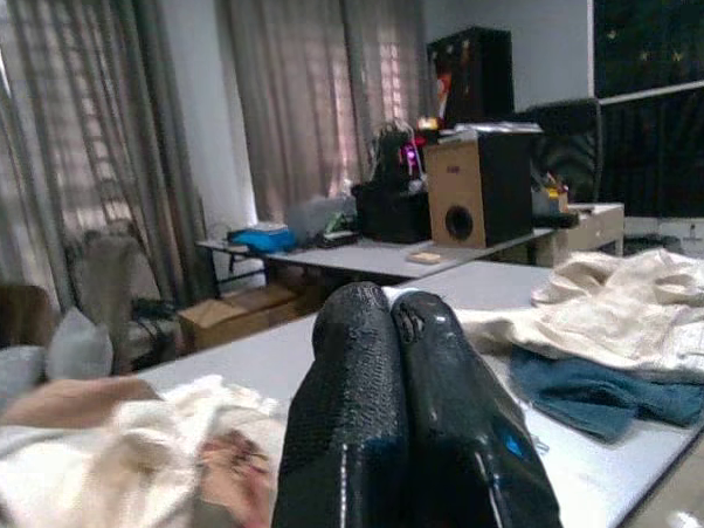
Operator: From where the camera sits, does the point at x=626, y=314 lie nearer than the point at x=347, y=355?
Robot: no
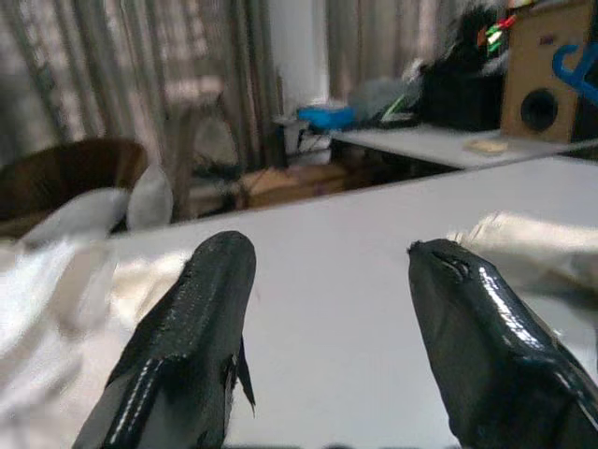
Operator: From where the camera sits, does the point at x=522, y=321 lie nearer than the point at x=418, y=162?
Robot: yes
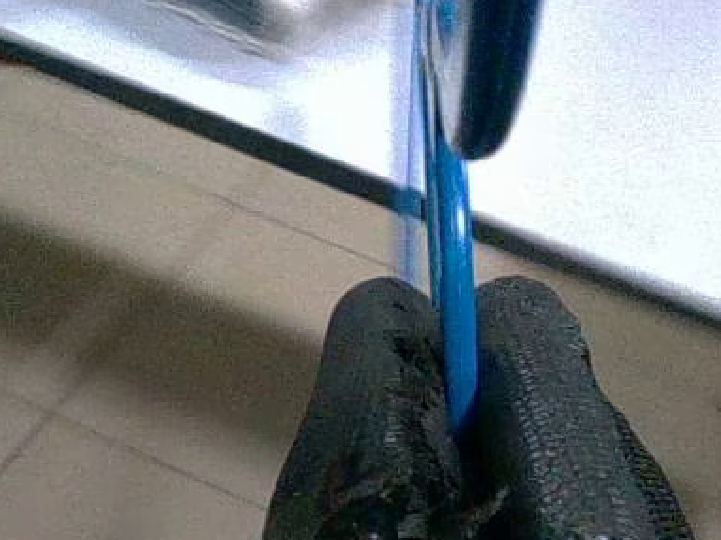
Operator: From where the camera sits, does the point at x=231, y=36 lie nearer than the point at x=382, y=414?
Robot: no
